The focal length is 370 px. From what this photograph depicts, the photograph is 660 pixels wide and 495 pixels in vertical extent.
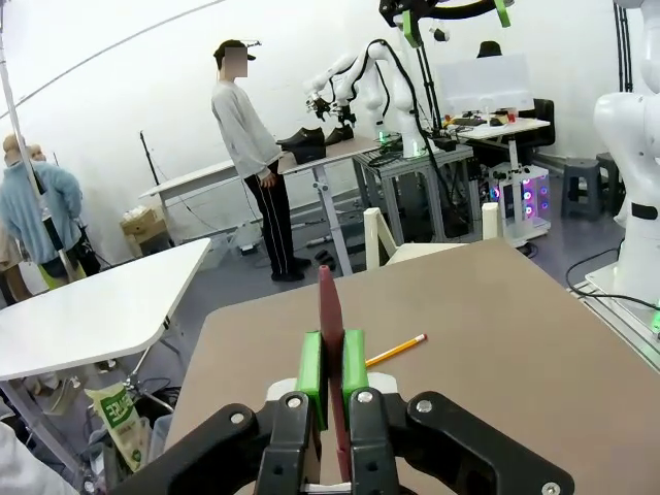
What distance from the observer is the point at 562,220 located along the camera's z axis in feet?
8.353

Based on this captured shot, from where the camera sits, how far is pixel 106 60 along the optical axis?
3.122m

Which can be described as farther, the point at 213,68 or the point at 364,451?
the point at 213,68

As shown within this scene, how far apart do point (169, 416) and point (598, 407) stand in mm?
1619

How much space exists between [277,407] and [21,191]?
256.0 cm

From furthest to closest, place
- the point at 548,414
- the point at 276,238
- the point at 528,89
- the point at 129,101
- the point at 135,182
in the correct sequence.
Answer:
the point at 135,182, the point at 129,101, the point at 276,238, the point at 528,89, the point at 548,414

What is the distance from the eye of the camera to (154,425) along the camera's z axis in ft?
5.048

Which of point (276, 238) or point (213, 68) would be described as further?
point (213, 68)

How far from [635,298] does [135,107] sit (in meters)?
4.215

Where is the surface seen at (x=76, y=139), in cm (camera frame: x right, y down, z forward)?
(-284.8, -130.0, 337.0)

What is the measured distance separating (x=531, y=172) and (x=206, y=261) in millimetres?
2992

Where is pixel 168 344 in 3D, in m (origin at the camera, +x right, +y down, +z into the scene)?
(-1.083, 0.594, 2.290)

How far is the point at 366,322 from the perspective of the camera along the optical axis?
1.851 ft

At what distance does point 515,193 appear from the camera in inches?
89.84

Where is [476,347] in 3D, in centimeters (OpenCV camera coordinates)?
(18.9, 11.8, 45.1)

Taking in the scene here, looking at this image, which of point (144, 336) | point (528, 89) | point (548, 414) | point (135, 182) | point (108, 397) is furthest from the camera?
point (135, 182)

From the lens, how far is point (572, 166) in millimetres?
2374

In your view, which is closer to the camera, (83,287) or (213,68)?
(83,287)

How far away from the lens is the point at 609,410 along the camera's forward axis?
291 millimetres

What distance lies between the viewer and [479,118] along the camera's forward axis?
2.298 metres

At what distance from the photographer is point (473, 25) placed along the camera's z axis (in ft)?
10.882

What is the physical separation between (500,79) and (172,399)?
2.754 m

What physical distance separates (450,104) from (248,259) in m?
2.199
